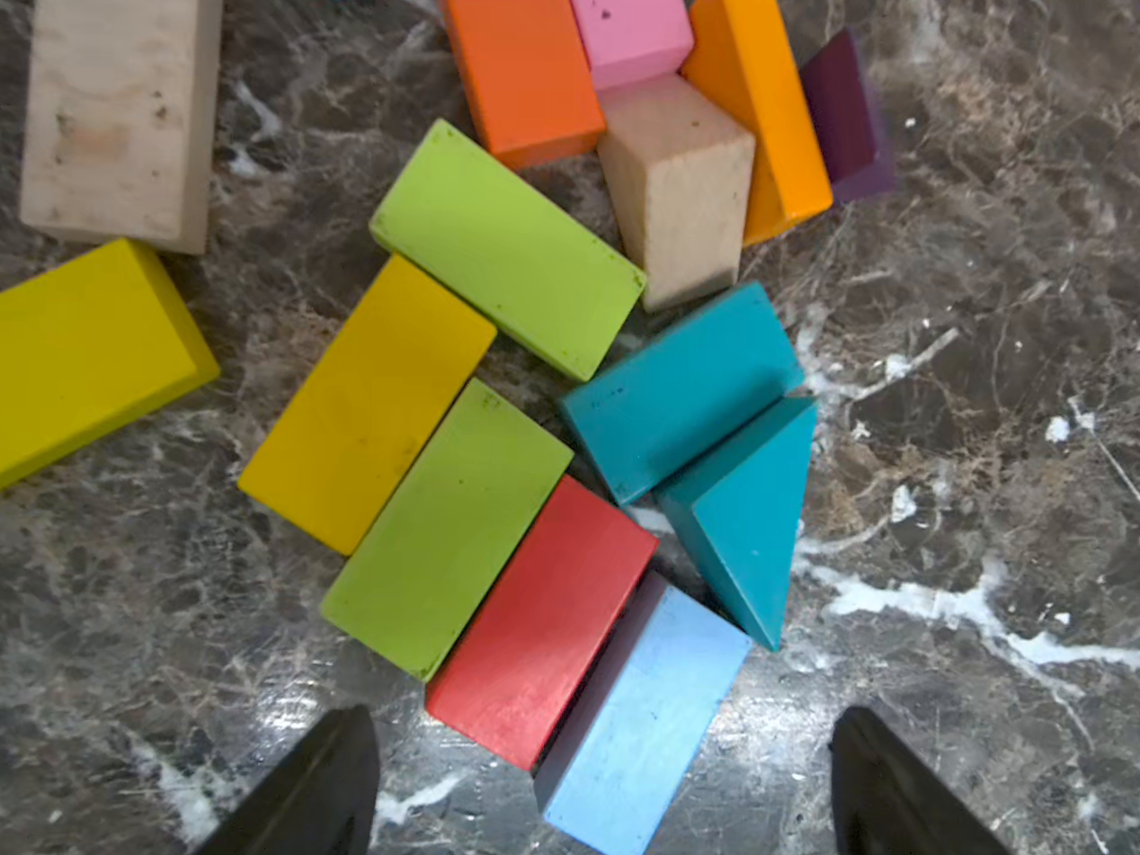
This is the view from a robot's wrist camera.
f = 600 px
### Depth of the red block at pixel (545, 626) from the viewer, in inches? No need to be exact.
Around 6 in.

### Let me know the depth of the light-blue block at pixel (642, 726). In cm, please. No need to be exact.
I'd estimate 15 cm.

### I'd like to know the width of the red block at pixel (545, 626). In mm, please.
The red block at pixel (545, 626): about 30 mm.

